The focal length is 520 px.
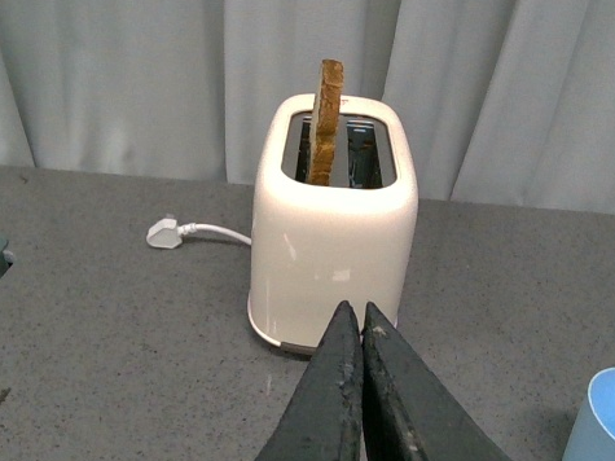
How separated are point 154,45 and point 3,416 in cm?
43.2

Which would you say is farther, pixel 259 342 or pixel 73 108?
pixel 73 108

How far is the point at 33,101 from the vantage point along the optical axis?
0.679 m

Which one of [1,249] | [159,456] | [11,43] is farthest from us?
[11,43]

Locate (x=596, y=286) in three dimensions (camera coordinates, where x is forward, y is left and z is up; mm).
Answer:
(574, -321, -62)

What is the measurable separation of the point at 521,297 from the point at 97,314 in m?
0.432

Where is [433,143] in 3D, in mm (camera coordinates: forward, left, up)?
(664, -161, 112)

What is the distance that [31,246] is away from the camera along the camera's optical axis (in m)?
0.573

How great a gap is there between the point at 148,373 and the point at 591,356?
15.92 inches

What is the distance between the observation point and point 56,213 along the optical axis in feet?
2.071

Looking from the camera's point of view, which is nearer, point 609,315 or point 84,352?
point 84,352

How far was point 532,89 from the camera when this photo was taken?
0.599 m

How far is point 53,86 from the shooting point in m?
0.666

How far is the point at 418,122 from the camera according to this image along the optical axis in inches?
25.23

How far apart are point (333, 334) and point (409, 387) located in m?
0.017

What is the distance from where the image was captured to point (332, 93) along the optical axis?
366 mm

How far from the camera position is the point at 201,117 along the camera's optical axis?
2.204ft

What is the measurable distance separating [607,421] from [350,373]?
14.96 inches

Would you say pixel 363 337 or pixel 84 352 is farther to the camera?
pixel 84 352

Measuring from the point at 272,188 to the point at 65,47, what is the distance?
0.421 m

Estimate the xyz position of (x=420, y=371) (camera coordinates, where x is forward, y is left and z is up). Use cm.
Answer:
(7.9, -1.7, -2.1)

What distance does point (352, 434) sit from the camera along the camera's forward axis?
0.067 m

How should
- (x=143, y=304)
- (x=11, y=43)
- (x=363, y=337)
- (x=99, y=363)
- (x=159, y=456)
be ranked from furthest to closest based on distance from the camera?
(x=11, y=43)
(x=143, y=304)
(x=99, y=363)
(x=159, y=456)
(x=363, y=337)
